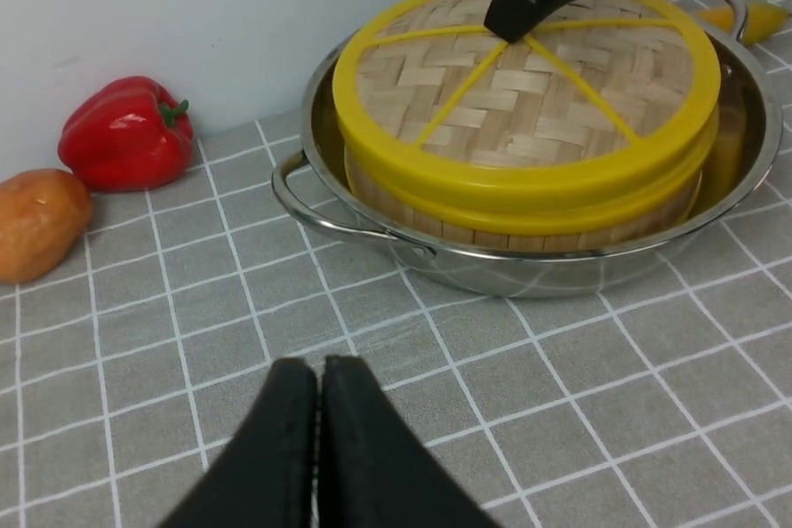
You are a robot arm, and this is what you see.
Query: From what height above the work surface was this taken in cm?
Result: 36 cm
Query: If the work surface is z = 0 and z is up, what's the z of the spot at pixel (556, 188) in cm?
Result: 9 cm
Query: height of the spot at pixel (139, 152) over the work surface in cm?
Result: 4 cm
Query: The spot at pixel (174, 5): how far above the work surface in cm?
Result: 11 cm
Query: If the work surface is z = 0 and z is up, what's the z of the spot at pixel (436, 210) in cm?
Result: 7 cm
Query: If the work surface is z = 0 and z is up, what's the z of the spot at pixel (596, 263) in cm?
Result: 5 cm
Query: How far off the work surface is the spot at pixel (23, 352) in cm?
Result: 0 cm
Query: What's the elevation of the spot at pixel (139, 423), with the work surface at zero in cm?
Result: 0 cm
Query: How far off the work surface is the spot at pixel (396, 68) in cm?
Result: 10 cm
